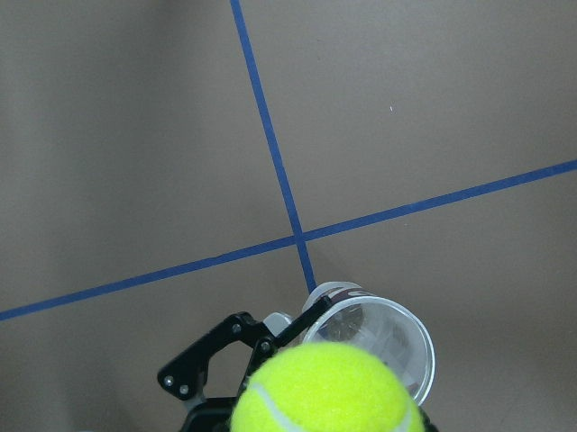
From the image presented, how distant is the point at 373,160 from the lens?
449 mm

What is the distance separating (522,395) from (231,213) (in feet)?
1.18

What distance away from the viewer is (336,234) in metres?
0.45

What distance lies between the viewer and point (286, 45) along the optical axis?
46.2cm

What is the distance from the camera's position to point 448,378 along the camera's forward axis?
1.424 ft

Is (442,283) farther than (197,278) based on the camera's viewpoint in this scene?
No

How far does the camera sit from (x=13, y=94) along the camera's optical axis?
49.6 cm

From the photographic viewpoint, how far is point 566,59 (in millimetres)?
430

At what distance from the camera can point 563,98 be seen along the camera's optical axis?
0.43 metres

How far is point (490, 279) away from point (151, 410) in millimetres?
398

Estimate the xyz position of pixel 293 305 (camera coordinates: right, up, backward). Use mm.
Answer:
(5, -99, -453)

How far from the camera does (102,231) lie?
0.48 m

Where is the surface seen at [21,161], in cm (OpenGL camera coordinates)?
(-31.8, 6.3, -49.3)

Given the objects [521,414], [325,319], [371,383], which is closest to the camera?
[371,383]

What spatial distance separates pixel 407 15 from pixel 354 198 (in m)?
0.21

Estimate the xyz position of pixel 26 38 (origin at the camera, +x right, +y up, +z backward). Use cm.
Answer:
(-31.4, 21.2, -49.6)

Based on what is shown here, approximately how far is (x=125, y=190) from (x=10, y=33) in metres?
0.24

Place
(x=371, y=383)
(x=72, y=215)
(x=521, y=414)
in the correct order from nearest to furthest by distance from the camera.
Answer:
(x=371, y=383), (x=521, y=414), (x=72, y=215)

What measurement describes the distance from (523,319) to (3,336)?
1.917 feet

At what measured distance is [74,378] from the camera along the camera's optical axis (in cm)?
47.9

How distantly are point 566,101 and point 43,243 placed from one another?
59.8cm

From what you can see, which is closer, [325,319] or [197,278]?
[325,319]

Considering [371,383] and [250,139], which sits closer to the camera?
[371,383]
